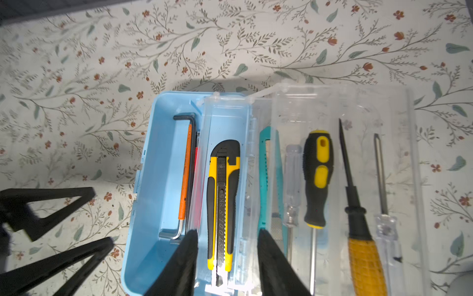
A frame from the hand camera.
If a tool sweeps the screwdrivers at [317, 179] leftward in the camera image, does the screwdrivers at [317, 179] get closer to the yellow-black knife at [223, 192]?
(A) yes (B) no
A
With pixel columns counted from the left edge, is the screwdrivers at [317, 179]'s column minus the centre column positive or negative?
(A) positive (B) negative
A
